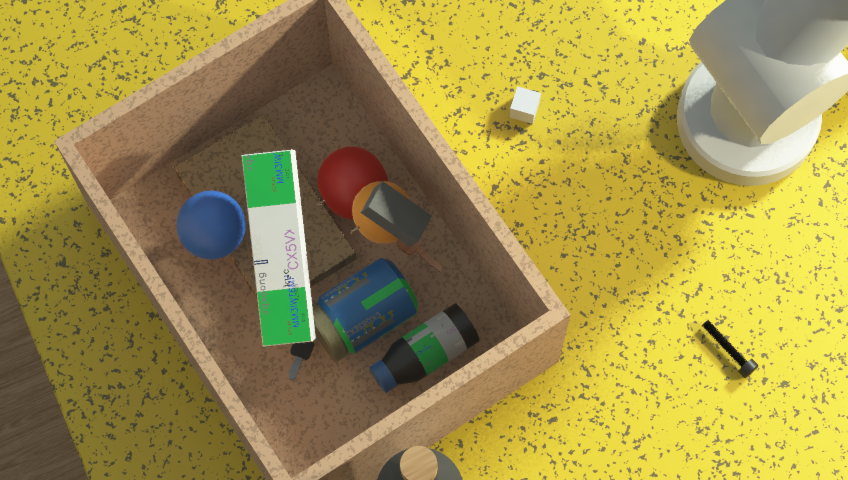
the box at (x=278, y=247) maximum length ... 0.6 feet.
